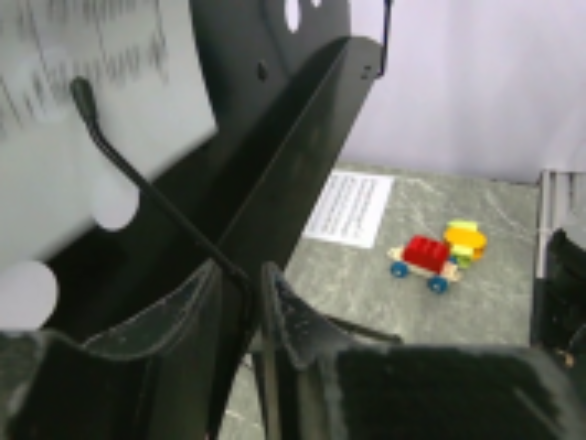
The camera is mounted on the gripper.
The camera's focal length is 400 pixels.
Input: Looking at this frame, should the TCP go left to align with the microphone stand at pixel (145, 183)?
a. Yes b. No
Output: a. Yes
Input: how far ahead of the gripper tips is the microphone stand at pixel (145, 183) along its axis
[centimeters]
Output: 1.5 cm
